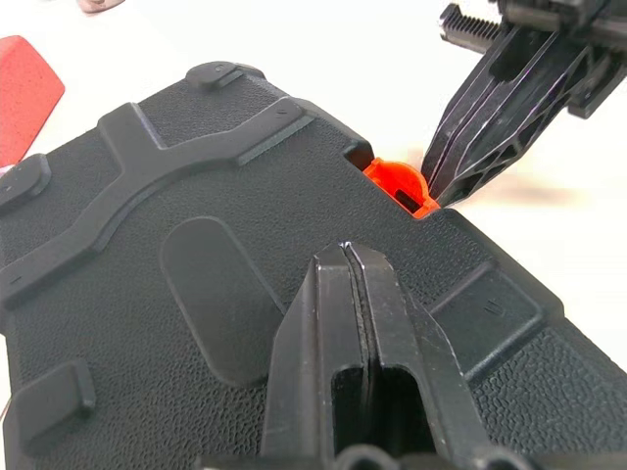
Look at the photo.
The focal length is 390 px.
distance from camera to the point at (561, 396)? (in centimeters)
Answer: Maybe 9 centimeters.
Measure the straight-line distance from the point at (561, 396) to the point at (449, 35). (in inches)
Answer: The distance is about 6 inches.
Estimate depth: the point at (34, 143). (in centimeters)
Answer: Close to 28 centimeters.
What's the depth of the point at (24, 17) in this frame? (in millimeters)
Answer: 426 millimeters.
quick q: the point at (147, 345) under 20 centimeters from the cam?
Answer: Yes
